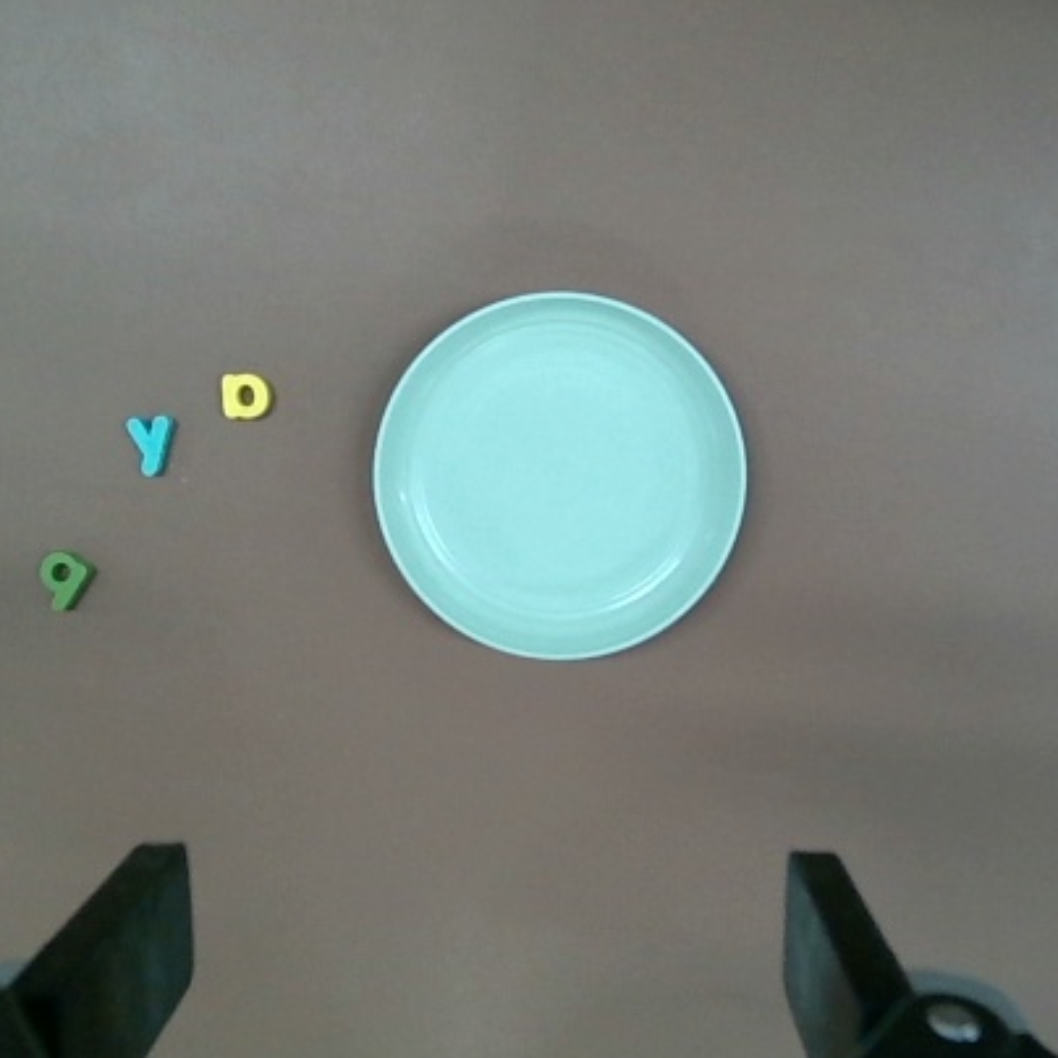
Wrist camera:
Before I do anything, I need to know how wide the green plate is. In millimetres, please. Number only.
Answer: 200
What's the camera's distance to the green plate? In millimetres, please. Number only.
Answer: 560
